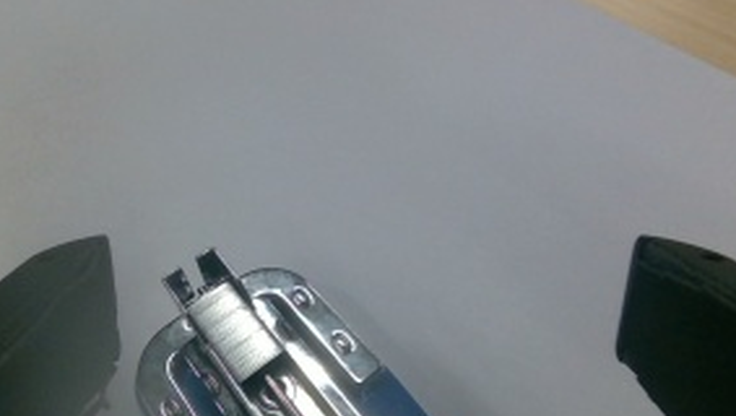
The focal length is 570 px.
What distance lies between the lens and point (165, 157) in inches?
8.24

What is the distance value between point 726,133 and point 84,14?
0.933 ft

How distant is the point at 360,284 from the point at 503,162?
2.78 inches

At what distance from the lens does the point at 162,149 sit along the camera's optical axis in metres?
0.212

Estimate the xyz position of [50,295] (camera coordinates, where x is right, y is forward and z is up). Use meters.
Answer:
(-0.042, 0.071, -0.012)

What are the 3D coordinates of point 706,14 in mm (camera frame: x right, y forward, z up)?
(163, 292, 94)

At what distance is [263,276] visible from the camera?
157 mm

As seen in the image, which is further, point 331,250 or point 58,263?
point 331,250

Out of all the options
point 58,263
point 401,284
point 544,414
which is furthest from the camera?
point 401,284

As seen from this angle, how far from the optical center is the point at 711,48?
27.5cm

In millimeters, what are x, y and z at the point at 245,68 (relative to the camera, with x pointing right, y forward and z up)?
(-53, 242, 60)

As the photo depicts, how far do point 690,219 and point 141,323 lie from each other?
0.573 feet

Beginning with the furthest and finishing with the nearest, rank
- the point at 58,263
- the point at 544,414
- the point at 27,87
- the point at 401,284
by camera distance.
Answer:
the point at 27,87 → the point at 401,284 → the point at 544,414 → the point at 58,263

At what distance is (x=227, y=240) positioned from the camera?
7.29 inches

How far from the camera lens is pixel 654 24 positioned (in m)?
0.287

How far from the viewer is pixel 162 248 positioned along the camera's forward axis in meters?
0.183

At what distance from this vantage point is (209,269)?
0.133 meters

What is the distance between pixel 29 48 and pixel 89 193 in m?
0.110

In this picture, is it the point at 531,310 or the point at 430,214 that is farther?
the point at 430,214

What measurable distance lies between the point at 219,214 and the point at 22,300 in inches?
4.88

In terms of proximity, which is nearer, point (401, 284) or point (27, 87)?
point (401, 284)

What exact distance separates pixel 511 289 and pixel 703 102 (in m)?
0.114

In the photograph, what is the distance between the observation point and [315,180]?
0.201 metres
